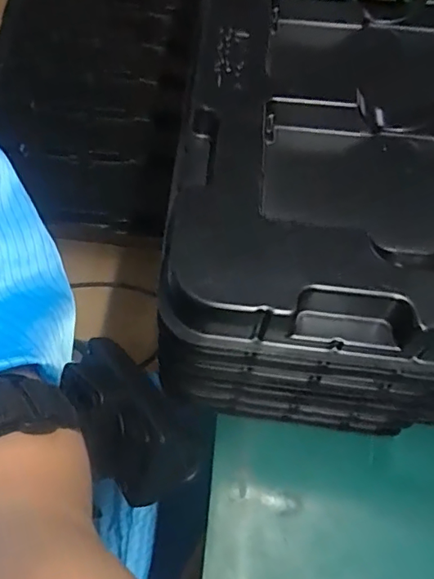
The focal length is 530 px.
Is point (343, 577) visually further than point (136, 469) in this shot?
Yes

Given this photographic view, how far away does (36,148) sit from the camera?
687 mm

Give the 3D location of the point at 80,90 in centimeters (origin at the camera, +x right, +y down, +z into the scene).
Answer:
(-19.7, -28.5, 74.5)

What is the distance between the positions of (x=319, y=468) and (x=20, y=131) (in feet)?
1.968

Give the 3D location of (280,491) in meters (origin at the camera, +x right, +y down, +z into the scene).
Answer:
(0.030, 0.099, 0.265)

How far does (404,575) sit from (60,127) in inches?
25.51

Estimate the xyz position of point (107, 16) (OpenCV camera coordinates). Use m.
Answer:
(-0.178, -0.439, 0.838)

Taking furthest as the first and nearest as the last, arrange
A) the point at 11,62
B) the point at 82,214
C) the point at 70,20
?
the point at 70,20, the point at 11,62, the point at 82,214

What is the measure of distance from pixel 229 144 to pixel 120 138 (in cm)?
51.8

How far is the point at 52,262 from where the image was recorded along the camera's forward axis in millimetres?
250

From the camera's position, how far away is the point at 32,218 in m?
0.252

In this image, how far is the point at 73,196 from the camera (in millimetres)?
664

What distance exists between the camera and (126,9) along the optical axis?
85.2 centimetres

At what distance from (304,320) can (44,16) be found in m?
0.810

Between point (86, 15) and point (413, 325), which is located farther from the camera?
point (86, 15)

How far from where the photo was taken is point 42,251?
24.9 cm

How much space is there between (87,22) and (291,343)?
79.9 cm

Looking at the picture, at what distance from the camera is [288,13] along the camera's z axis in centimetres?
29.5

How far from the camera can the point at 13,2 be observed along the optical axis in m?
0.834

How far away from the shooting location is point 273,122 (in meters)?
0.255

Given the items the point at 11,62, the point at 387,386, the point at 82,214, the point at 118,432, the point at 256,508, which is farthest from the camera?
the point at 11,62

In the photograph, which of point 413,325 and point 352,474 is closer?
point 413,325

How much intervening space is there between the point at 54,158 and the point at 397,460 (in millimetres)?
573
